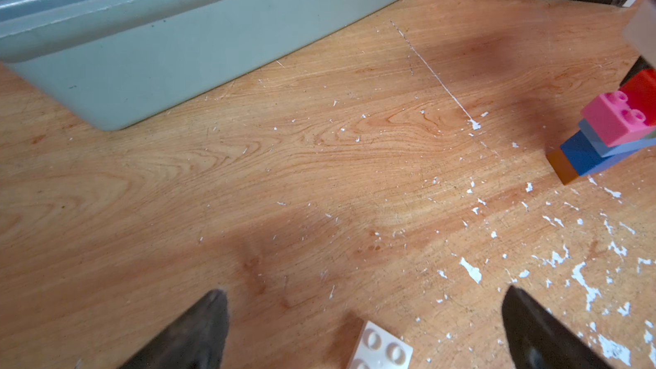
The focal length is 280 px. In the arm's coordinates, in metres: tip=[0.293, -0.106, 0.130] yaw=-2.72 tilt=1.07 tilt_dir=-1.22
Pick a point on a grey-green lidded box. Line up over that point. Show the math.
Grey-green lidded box: pixel (176, 13)
Spot straight below the gripper: (342, 324)
Offset right in the picture ≈ -0.127 m
Offset up in the picture ≈ 0.169 m
Picture right, in the arm's axes = (cos(yaw), sin(yaw)) = (cos(-2.72), sin(-2.72)) = (-0.912, -0.409)
Picture up, in the arm's axes = (-sin(yaw), cos(yaw)) = (0.409, -0.912)
Move = offset right · picture right + offset up · picture up = -0.127 · (-0.912, -0.409) + 0.169 · (0.409, -0.912) = (0.185, -0.102) m
Goal = tip + move = (0.293, -0.106) + (0.185, -0.102) = (0.478, -0.208) m
Distance to move = √(0.185² + (-0.102)²) = 0.211 m
Lined up to begin with (within 0.02 m)? 0.211 ≥ 0.02, so no
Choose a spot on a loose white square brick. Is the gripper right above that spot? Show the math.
Loose white square brick: pixel (379, 361)
Spot straight below the gripper: (342, 324)
Offset right in the picture ≈ 0.021 m
Offset up in the picture ≈ -0.019 m
Picture right, in the arm's axes = (cos(yaw), sin(yaw)) = (cos(-2.72), sin(-2.72)) = (-0.912, -0.409)
Picture up, in the arm's axes = (-sin(yaw), cos(yaw)) = (0.409, -0.912)
Move = offset right · picture right + offset up · picture up = 0.021 · (-0.912, -0.409) + (-0.019) · (0.409, -0.912) = (-0.027, 0.009) m
Goal = tip + move = (0.293, -0.106) + (-0.027, 0.009) = (0.266, -0.097) m
Distance to move = √((-0.027)² + 0.009²) = 0.028 m
Lined up (within 0.02 m)? 0.028 ≥ 0.02, so no
